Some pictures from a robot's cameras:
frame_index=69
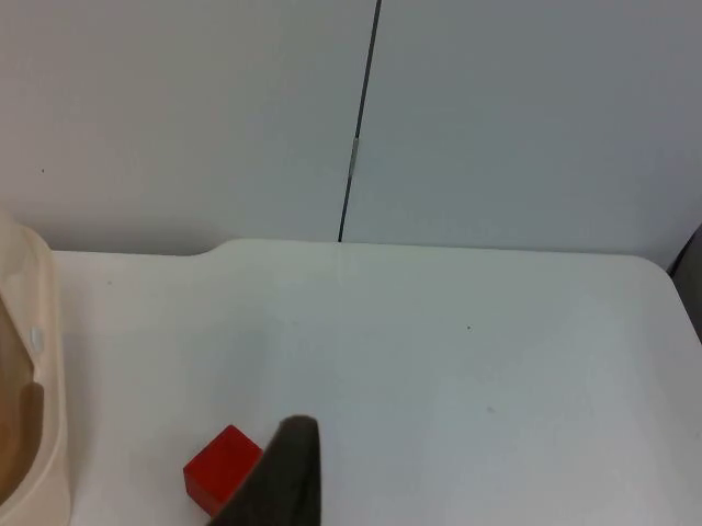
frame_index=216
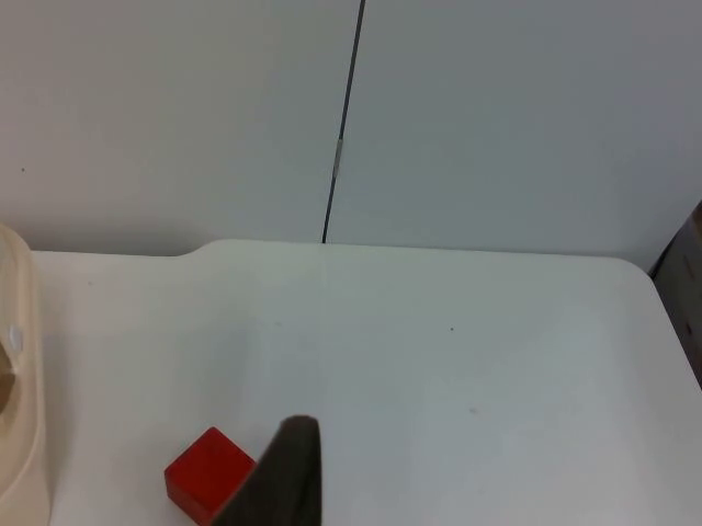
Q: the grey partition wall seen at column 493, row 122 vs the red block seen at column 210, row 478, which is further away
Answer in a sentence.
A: Comparing how far the grey partition wall seen at column 493, row 122 and the red block seen at column 210, row 478 are from the camera, the farther is the grey partition wall.
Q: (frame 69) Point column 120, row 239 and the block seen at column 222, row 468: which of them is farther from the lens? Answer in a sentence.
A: Checking point column 120, row 239 against the block seen at column 222, row 468, the farther from the camera turns out to be point column 120, row 239.
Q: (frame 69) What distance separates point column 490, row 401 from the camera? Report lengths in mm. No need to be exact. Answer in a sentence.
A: Seen from the camera, point column 490, row 401 lies at a depth of 623 mm.
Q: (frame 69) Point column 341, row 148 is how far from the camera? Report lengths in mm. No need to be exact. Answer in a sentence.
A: Point column 341, row 148 appears at a camera distance of 633 mm.
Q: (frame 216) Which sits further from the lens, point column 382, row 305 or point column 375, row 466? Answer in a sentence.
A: Of the two, point column 375, row 466 and point column 382, row 305, the farther is point column 382, row 305.
